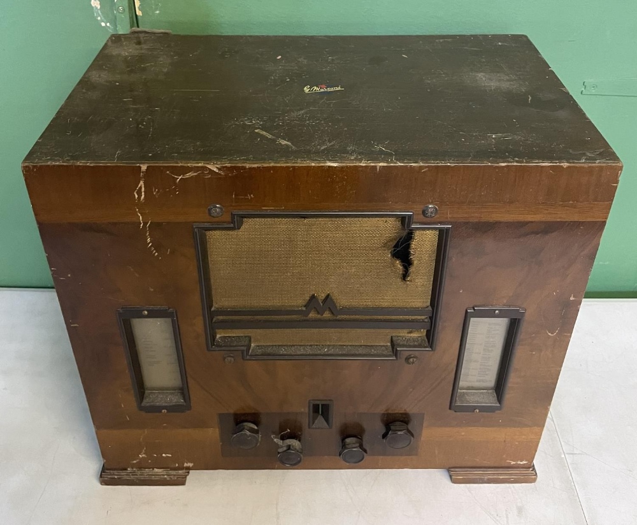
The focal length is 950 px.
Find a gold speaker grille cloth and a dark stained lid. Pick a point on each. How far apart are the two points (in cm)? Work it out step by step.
Gold speaker grille cloth: pixel (319, 263), depth ≈ 87.9 cm
Dark stained lid: pixel (329, 117), depth ≈ 87.9 cm
Difference across the image ≈ 13.5 cm
Depth difference = 87.9 - 87.9 = 0.0 cm
Distance = sqrt(difference across the image^2 + depth difference^2) = sqrt(13.5^2 + 0.0^2) = 13.5 cm
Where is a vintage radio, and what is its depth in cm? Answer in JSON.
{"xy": [318, 251], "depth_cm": 87.1}
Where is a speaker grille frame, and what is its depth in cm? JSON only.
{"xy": [327, 304], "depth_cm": 89.9}
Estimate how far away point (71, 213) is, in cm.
83.6
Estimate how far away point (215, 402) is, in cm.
96.0
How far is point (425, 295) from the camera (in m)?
0.90
